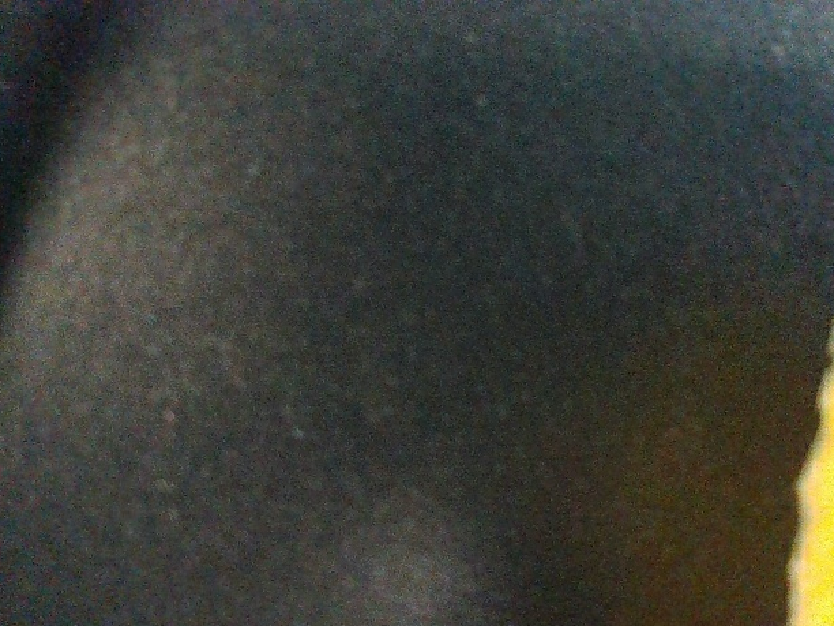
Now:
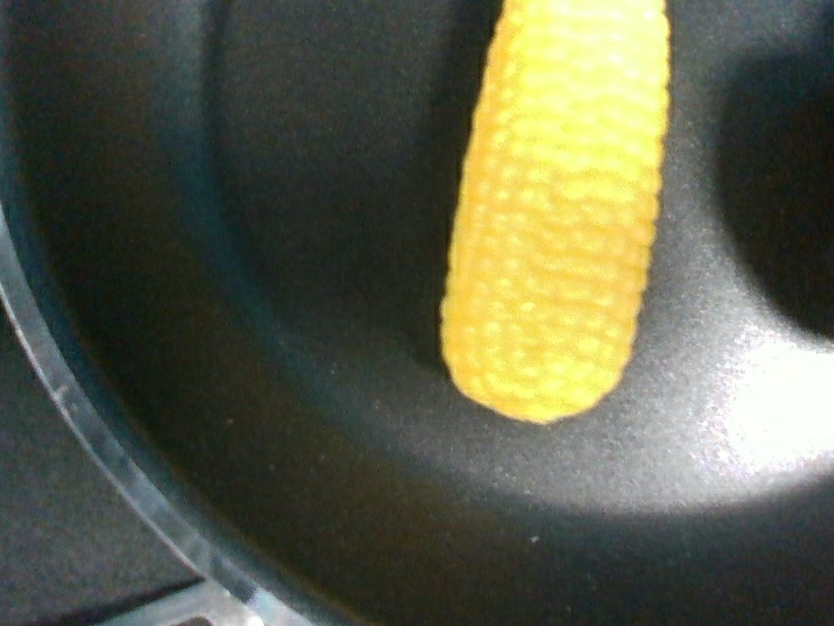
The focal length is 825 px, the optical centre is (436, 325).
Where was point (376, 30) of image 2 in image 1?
[347, 598]
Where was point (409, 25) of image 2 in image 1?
[432, 573]
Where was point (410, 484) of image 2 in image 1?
out of view
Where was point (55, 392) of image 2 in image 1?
out of view
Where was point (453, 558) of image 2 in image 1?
out of view
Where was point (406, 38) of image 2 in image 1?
[429, 610]
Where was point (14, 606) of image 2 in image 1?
out of view
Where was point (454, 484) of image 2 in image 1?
out of view
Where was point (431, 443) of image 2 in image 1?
out of view
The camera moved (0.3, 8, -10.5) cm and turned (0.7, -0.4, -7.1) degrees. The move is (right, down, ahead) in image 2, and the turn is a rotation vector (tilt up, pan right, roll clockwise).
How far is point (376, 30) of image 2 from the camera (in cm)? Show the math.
Match in image 1: (347, 598)
Lens distortion: small
With the camera's turn undone = (347, 598) rotated by (-0.7, 0.4, 7.1) degrees = (319, 596)
Parallax in y = 596 - 30 = 566 px
Pixels from centre = 596 - 325 = 271 px
Depth = (focal length · move down - pixels from centre · move ahead) / parallax = (825 · 8 - 271 · (-10.5)) / 566 = (6600 - (-2845.5)) / 566 = 9445.5 / 566 = 16.7 cm
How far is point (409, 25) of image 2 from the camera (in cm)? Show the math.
Match in image 1: (432, 573)
Lens distortion: small
With the camera's turn undone = (432, 573) rotated by (-0.7, 0.4, 7.1) degrees = (406, 582)
Parallax in y = 582 - 25 = 557 px
Pixels from centre = 582 - 325 = 257 px
Depth = (focal length · move down - pixels from centre · move ahead) / parallax = (825 · 8 - 257 · (-10.5)) / 557 = (6600 - (-2698.5)) / 557 = 9298.5 / 557 = 16.7 cm
